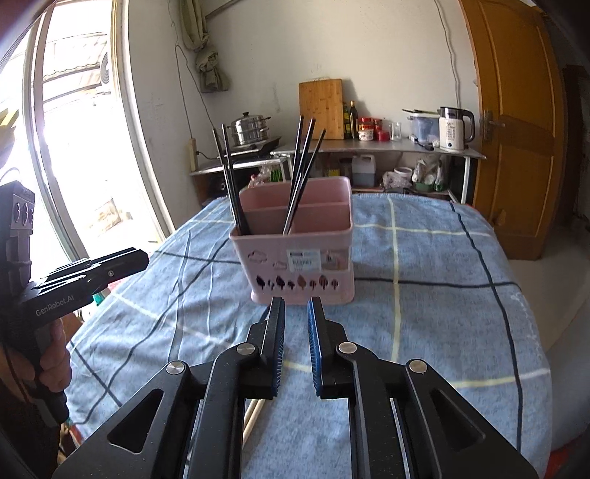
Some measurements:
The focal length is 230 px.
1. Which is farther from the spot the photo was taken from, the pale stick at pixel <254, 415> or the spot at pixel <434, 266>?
spot at pixel <434, 266>
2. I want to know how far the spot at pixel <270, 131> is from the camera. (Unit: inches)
62.7
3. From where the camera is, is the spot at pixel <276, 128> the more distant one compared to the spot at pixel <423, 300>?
yes
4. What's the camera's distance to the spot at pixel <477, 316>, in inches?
8.2
